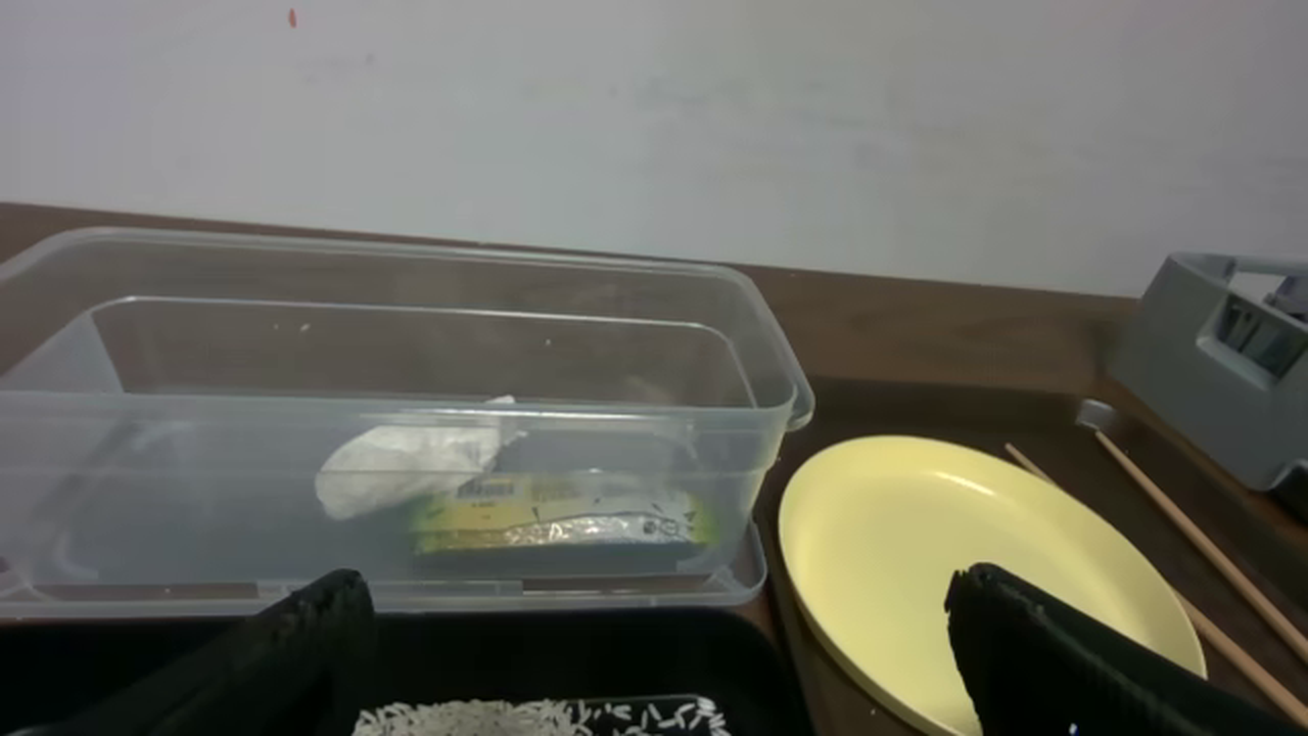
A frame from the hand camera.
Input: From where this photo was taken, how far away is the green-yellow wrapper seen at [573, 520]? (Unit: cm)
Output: About 27.7 cm
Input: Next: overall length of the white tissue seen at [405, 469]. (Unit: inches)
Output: About 2.9 in
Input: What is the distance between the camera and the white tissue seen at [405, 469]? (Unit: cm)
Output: About 24.7 cm
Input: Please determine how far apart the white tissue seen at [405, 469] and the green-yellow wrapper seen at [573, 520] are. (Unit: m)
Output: About 0.071 m
